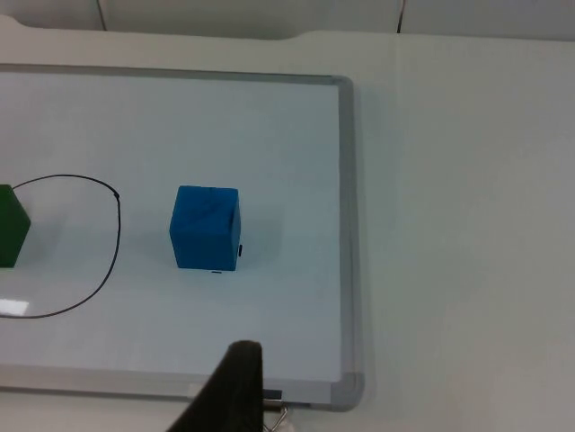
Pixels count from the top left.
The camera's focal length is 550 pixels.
Is the camera closer to the blue cube at 207,228 than to the white table at 467,226?
A: No
B: Yes
Answer:
B
Estimate the distance that separates the blue cube at 207,228 and the white table at 467,226.
A: 0.237 m
B: 0.392 m
C: 0.646 m
D: 0.144 m
Answer:
A
quick check: the point at 156,31 or the point at 235,76 closer to cam?
A: the point at 235,76
B: the point at 156,31
Answer:
A
